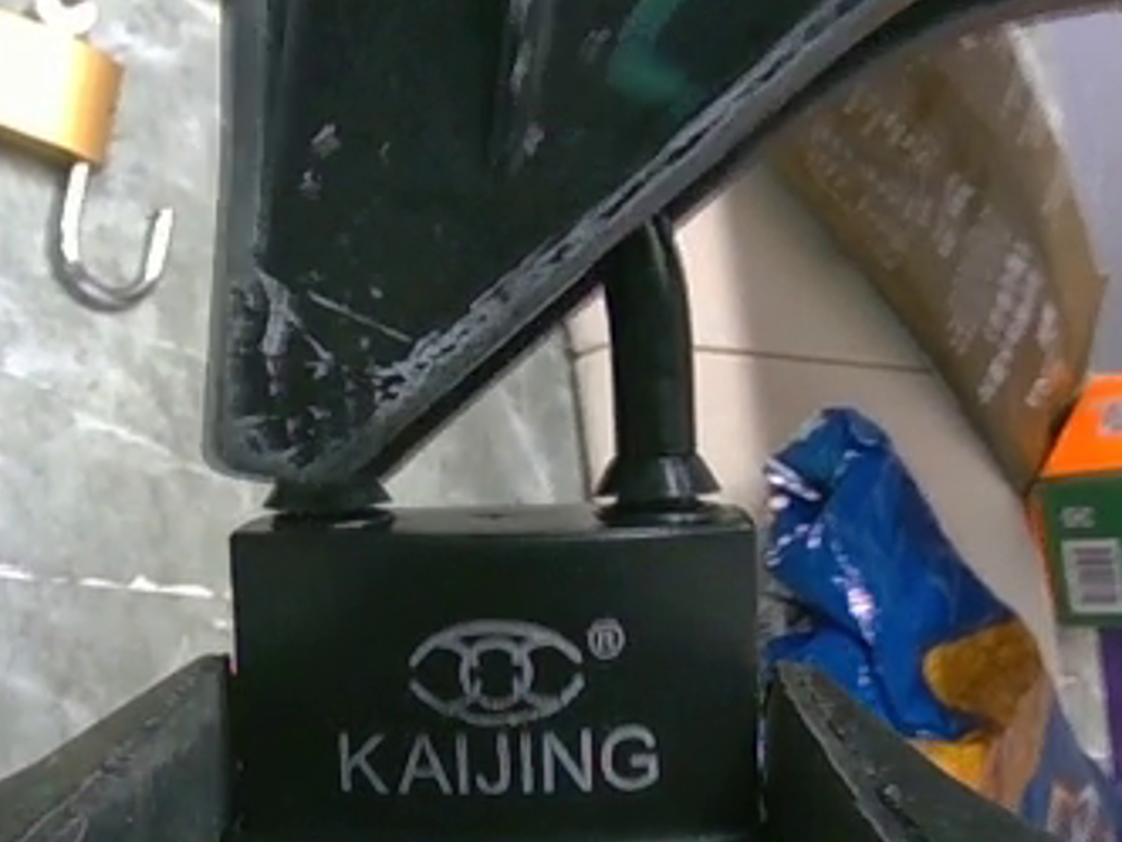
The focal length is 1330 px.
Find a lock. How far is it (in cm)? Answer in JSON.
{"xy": [491, 705], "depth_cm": 12.3}
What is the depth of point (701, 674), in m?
0.125
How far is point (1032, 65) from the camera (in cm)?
72.2
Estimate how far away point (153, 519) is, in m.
0.353
